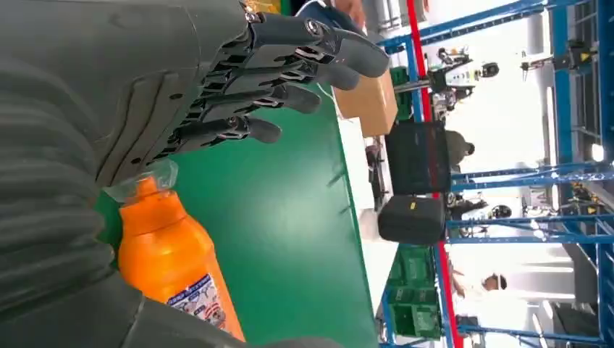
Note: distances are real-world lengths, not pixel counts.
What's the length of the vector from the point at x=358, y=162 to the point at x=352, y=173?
0.033 meters

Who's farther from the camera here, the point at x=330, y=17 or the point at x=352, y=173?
the point at x=352, y=173

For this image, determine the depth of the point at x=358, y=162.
0.861 meters

